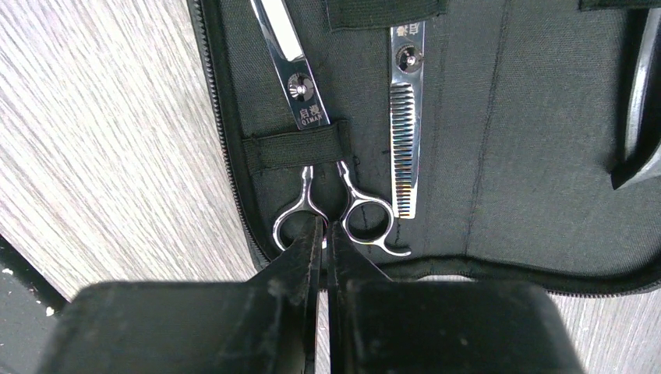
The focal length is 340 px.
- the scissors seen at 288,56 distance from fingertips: 0.07 m
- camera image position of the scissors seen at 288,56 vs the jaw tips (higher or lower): higher
